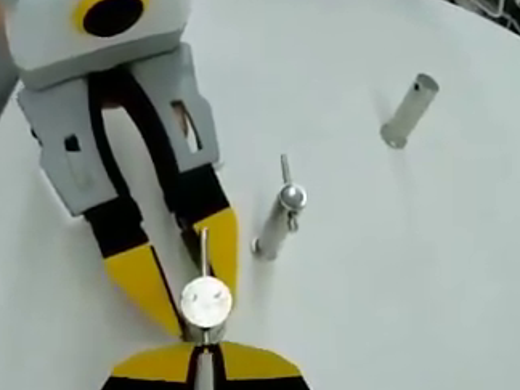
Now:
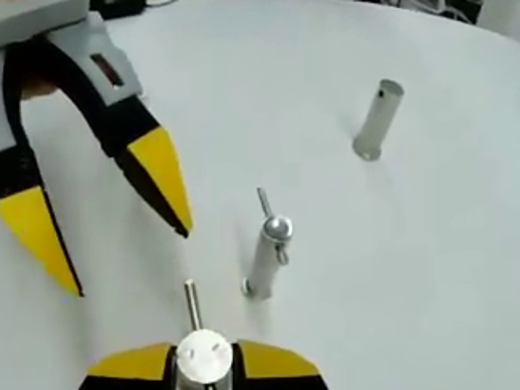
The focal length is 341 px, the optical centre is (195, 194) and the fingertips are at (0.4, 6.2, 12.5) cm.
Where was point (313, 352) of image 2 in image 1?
[299, 337]
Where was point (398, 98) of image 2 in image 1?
[432, 94]
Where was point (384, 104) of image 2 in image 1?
[418, 97]
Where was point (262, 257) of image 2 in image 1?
[274, 221]
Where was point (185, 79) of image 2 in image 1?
[230, 37]
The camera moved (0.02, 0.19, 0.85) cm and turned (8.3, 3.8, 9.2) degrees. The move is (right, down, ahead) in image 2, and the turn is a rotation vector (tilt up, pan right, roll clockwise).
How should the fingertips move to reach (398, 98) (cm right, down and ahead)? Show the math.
In image 1: (432, 94)
Lens distortion: too large to triangulate
Depth ~ 20.1 cm
Right of the camera ~ 14.2 cm
Down from the camera ~ -6.7 cm
Offset = (right, down, depth) - fingertips = (14.2, -6.7, 20.1) - (0.4, 6.2, 12.5) = (13.8, -12.9, 7.6) cm
If I closed now, would that point be between the fingertips? no
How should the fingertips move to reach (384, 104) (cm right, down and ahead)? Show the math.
In image 1: (418, 97)
Lens distortion: too large to triangulate
Depth ~ 20.8 cm
Right of the camera ~ 13.3 cm
Down from the camera ~ -6.3 cm
Offset = (right, down, depth) - fingertips = (13.3, -6.3, 20.8) - (0.4, 6.2, 12.5) = (12.9, -12.5, 8.3) cm
If I closed now, would that point be between the fingertips? no
